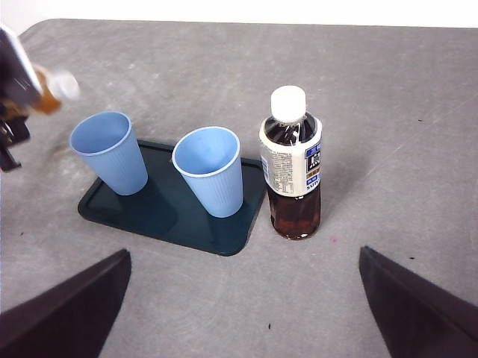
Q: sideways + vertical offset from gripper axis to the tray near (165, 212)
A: left by 11.4cm and down by 14.8cm
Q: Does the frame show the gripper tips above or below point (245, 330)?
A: above
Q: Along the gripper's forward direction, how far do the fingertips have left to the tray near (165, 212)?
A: approximately 32.7cm
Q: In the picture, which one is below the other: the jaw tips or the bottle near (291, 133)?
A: the jaw tips
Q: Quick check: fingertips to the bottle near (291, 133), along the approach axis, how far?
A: approximately 19.4cm
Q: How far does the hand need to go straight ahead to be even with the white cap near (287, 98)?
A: approximately 19.2cm
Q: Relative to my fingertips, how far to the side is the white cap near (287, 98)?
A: right by 3.7cm
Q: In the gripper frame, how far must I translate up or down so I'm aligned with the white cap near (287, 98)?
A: up by 3.1cm
